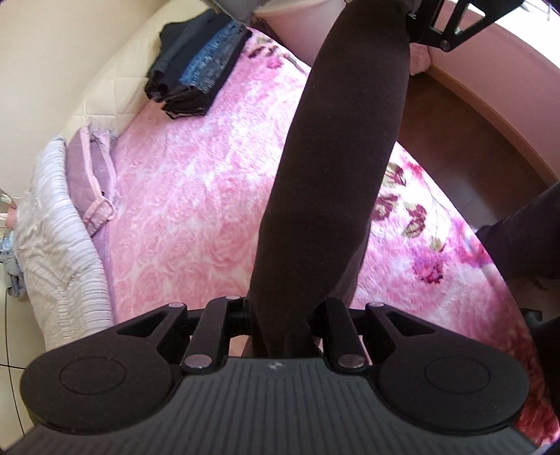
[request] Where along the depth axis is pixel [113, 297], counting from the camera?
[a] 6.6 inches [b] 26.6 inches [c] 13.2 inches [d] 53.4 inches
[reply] b
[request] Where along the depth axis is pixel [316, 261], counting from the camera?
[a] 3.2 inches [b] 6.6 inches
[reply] a
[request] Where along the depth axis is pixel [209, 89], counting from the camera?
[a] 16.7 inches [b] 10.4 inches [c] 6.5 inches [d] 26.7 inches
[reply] d
